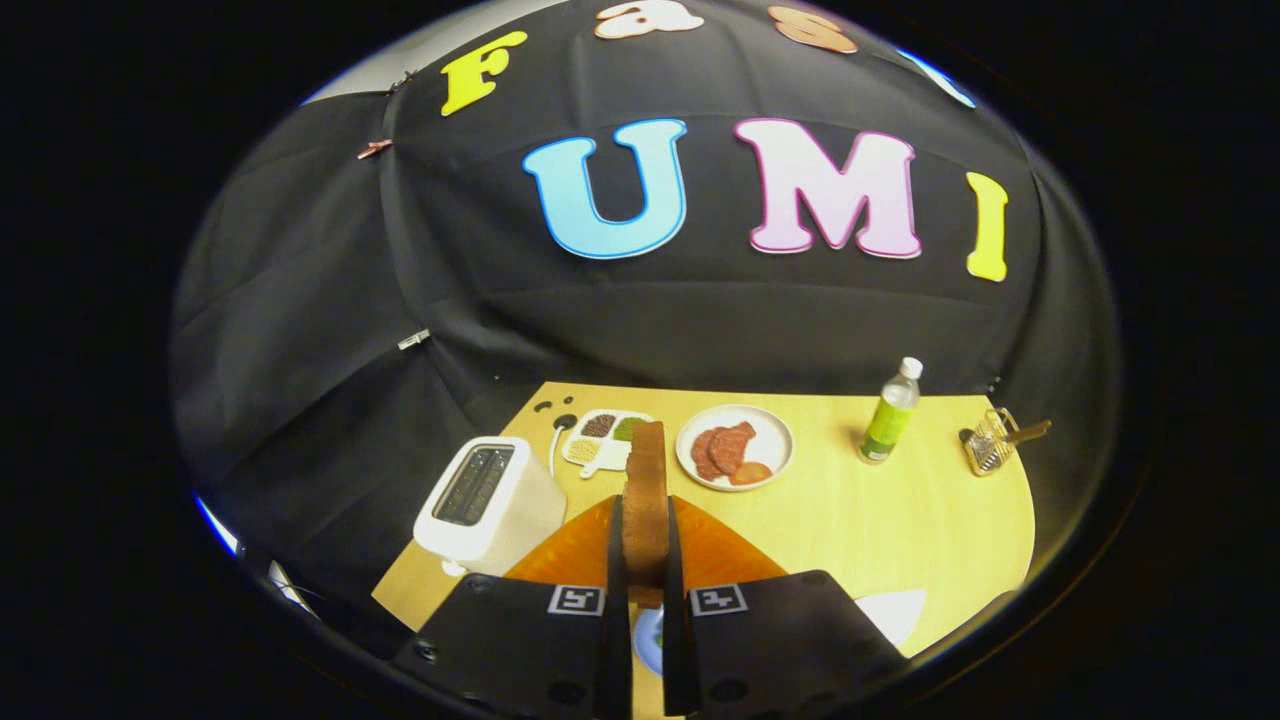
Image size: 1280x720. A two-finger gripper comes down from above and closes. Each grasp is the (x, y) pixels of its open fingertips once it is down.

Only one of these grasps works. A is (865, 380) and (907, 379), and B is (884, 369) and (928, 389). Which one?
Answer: B

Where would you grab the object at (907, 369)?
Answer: [[887, 366], [923, 393]]

